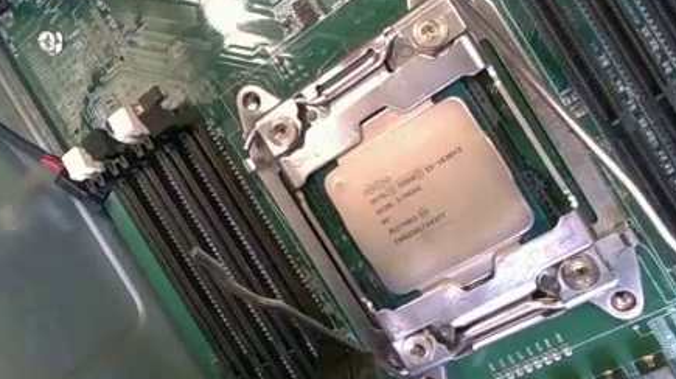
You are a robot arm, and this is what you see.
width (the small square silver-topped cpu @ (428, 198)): 4 centimeters.
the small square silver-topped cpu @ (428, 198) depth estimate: 16 centimeters.
